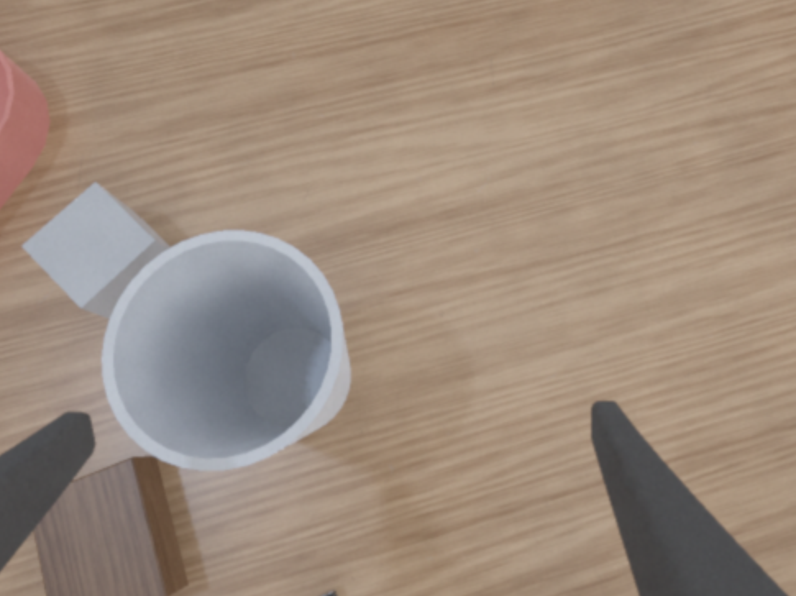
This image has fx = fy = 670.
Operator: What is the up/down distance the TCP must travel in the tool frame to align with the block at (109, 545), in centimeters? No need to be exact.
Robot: 9 centimeters down
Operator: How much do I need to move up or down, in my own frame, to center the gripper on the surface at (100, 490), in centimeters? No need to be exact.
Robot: 8 centimeters down
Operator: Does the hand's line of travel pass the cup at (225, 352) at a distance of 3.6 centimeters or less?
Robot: no
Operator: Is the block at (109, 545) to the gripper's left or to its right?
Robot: left
